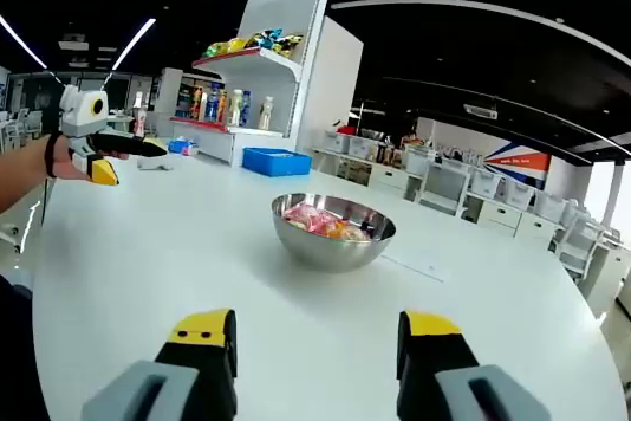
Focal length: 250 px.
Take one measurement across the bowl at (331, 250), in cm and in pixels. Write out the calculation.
Real size ≈ 16.5 cm
Edge pixels: (274, 222), (387, 245)
Size in pixels = sqrt((387 - 274)^2 + (245 - 222)^2) = 115 px
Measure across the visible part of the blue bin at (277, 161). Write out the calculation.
Real size ≈ 31.8 cm
Edge pixels: (241, 162), (311, 162)
Size in pixels = 311 - 241 = 70 px
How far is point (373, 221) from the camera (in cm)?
45.2
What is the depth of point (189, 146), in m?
1.089
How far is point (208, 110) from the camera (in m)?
1.174
